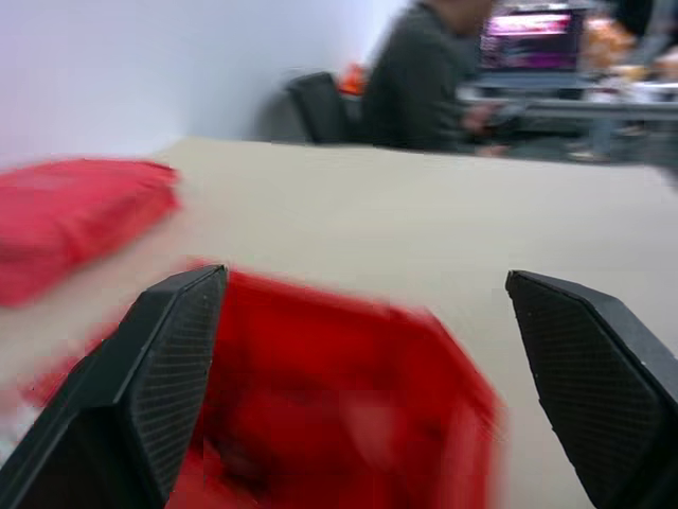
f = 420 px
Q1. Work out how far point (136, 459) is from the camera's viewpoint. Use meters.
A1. 0.060 m

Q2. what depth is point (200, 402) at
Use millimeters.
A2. 83 mm

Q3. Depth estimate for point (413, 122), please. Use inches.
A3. 36.3 in

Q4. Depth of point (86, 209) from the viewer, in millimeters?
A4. 375 mm

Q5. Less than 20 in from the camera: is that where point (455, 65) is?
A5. No

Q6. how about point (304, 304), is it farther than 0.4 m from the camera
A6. No

